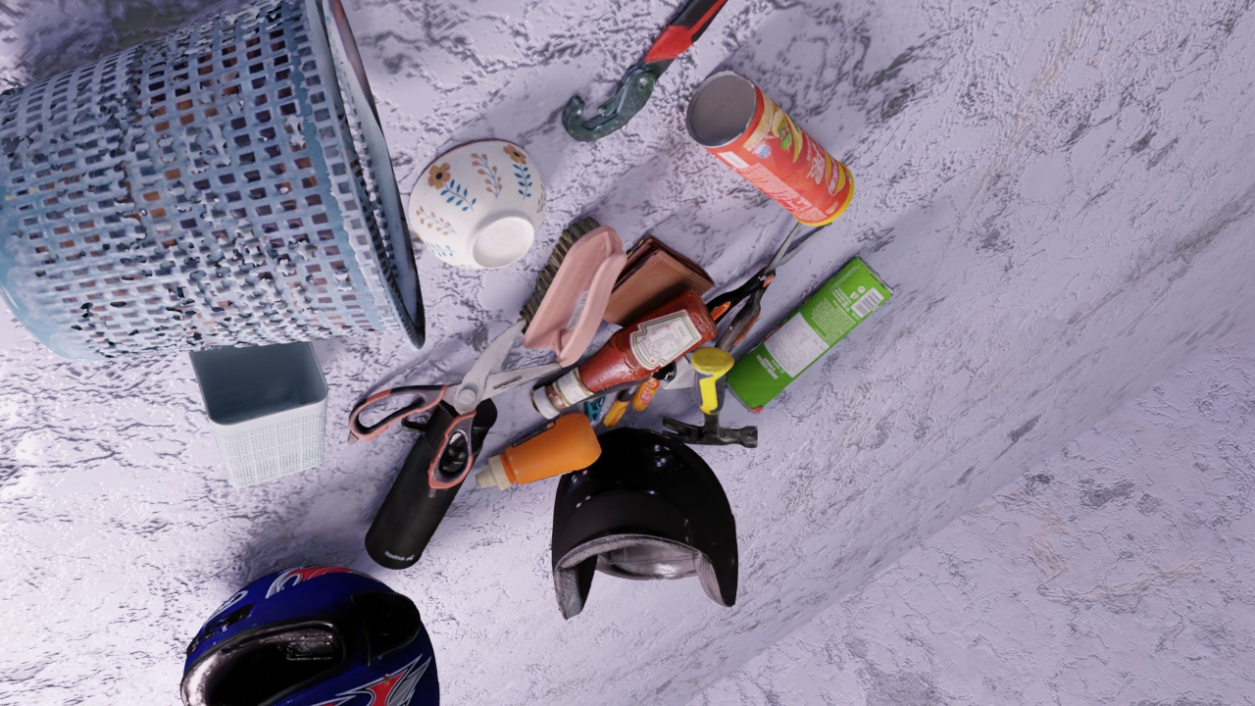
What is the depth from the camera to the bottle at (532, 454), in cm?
106.1
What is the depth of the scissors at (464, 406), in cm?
86.8
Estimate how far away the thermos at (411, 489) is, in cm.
97.2
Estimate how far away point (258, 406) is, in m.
0.699
